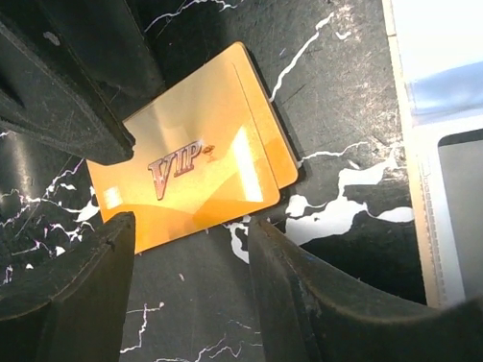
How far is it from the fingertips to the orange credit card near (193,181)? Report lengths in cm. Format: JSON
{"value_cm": 1.9}

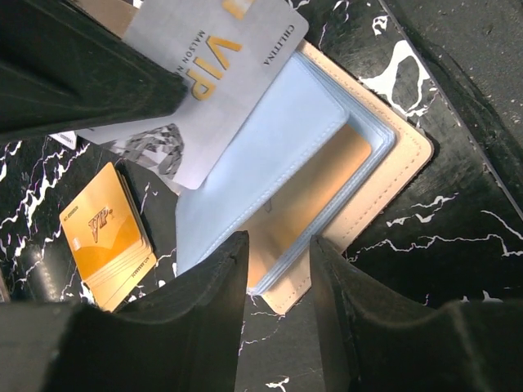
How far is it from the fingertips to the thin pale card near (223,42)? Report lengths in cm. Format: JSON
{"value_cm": 8.1}

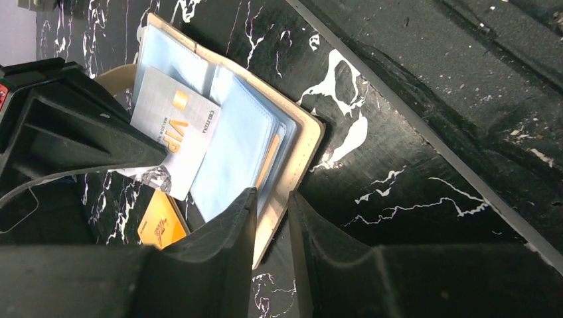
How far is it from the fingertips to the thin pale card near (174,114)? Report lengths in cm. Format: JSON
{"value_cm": 8.7}

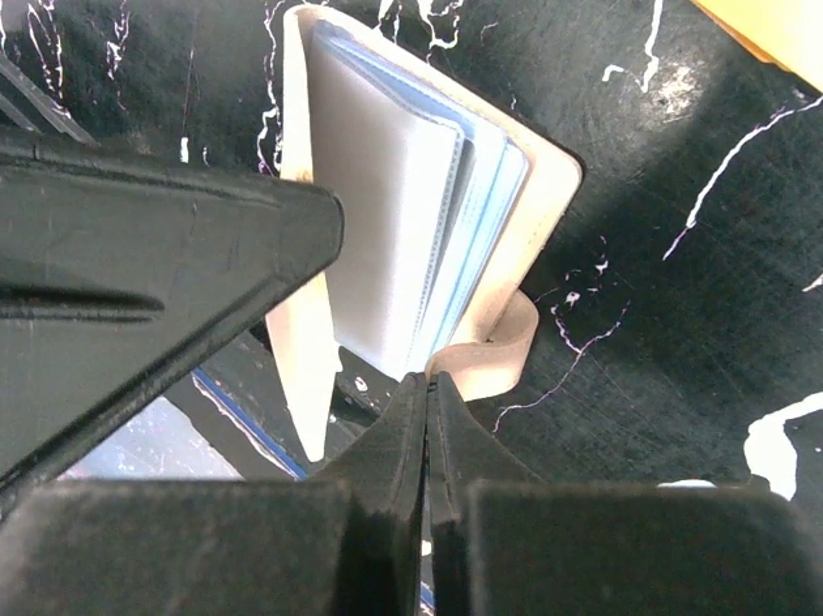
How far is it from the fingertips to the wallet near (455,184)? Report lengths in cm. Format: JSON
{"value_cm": 5.2}

